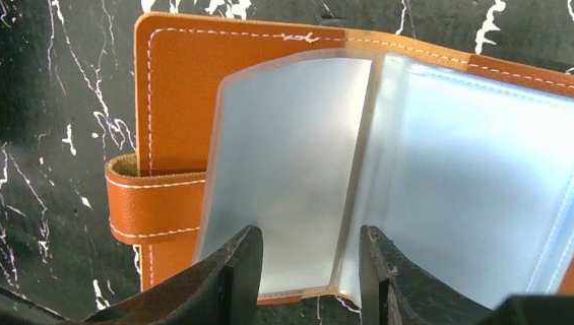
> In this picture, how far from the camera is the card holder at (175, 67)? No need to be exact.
around 11 cm
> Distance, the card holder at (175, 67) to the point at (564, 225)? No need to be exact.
around 11 cm
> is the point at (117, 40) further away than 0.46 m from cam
nope
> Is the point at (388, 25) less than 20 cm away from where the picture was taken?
yep
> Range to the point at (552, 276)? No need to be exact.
around 12 cm
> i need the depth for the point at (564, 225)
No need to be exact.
around 11 cm
